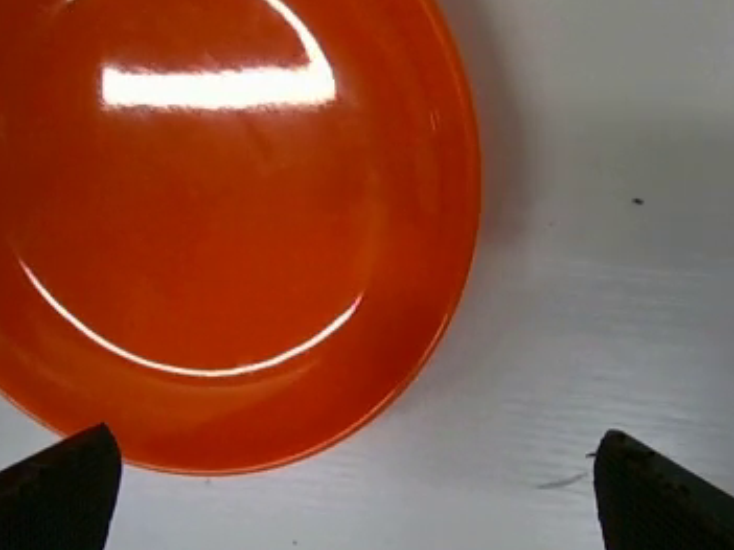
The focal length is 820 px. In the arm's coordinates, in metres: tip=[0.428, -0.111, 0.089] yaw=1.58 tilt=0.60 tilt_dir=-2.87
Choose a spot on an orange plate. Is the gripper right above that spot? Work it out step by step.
Orange plate: at (174, 149)
Where the gripper would land: (407, 351)
Error right in the image: about -0.062 m
Error up in the image: about 0.049 m
Image right, in the arm's axes = (cos(yaw), sin(yaw)) = (cos(1.58), sin(1.58)) = (-0.009, 1.000)
Image up, in the arm's axes = (-sin(yaw), cos(yaw)) = (-1.000, -0.009)
Move = error right * image right + error up * image up = -0.062 * (-0.009, 1.000) + 0.049 * (-1.000, -0.009) = (-0.048, -0.062) m
Goal = tip + move = (0.428, -0.111) + (-0.048, -0.062) = (0.380, -0.173) m
Distance to move = sqrt((-0.048)^2 + (-0.062)^2) = 0.078 m
Lined up (within 0.02 m)? 0.078 >= 0.02, so no
